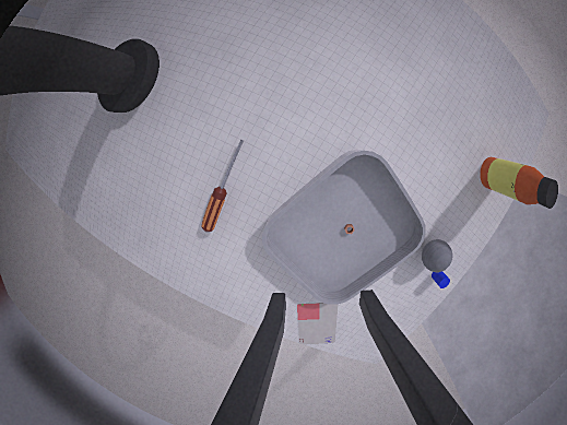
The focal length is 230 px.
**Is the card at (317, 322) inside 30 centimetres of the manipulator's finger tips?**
yes

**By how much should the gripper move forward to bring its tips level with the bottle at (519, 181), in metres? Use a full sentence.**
Moving straight along its axis, the tool tip reaches the level of the bottle at (519, 181) after 0.064 metres.

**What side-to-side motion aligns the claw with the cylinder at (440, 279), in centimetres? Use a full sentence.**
The lateral offset of the cylinder at (440, 279) from the gripper fingertips is 16.8 centimetres to the right.

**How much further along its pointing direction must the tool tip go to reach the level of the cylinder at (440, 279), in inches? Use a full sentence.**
The along-axis distance from the fingertips to the cylinder at (440, 279) works out to 4.6 inches.

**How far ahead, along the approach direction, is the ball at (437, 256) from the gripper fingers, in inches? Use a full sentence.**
Along the gripper's pointing direction, the ball at (437, 256) lies ahead of the fingertips by 4.0 inches.

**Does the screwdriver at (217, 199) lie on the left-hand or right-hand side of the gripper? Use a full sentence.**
To bring the tool in line with the screwdriver at (217, 199), nudge it left.

